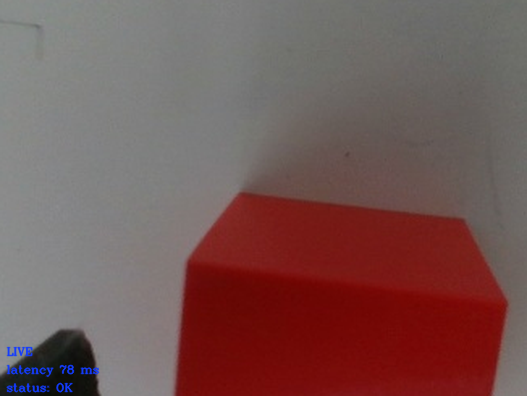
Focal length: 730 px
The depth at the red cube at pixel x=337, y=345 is 10.9 centimeters.
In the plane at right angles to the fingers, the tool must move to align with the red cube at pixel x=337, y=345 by 0.3 centimeters right and 1.2 centimeters up.
